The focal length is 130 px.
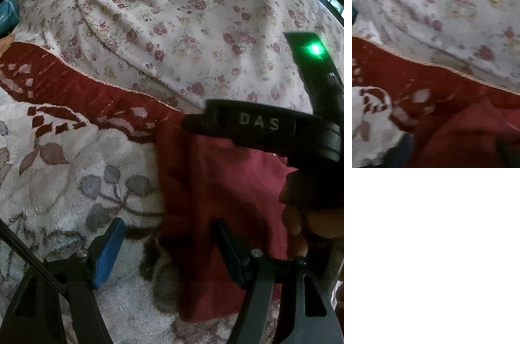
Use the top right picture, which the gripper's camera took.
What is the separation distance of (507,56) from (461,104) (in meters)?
0.098

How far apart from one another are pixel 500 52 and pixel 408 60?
208mm

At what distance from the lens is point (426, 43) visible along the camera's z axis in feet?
0.833

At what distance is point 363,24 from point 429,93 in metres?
0.419

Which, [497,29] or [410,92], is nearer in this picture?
[497,29]

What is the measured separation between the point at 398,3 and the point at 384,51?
0.133 meters

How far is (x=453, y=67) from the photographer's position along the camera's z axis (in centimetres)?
24.4

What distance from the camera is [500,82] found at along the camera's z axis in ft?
0.632

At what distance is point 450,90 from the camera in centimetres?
21.8

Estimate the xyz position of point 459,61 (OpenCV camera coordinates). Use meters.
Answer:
(0.041, -0.040, 0.228)

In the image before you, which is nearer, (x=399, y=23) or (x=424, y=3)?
(x=424, y=3)

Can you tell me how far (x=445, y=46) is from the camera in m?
0.228

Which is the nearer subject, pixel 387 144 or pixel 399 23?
pixel 387 144

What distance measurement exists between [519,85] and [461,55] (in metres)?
0.105

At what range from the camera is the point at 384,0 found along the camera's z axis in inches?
11.29

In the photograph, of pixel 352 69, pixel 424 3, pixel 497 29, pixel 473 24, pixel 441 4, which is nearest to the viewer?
pixel 497 29

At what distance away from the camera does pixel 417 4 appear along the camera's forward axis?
0.227 m

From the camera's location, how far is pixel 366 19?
0.411 m

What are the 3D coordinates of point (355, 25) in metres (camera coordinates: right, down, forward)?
(-0.372, -0.274, 0.486)

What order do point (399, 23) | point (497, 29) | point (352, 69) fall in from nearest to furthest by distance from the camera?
1. point (497, 29)
2. point (399, 23)
3. point (352, 69)

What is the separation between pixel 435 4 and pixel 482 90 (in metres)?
0.170

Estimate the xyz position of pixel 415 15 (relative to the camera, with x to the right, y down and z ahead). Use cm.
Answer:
(-4.4, -13.6, 23.9)

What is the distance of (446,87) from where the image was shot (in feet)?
0.732
